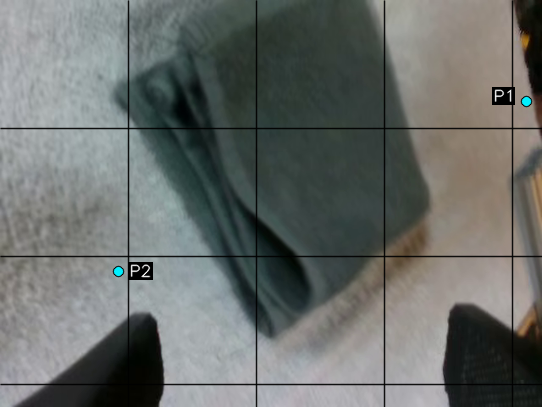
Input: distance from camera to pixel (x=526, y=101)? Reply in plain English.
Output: Estimated at 46.8 cm.
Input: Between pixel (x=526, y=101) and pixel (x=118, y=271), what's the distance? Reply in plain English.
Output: Estimated: 41.2 cm.
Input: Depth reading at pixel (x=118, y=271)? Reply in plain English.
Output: Around 19.5 cm.
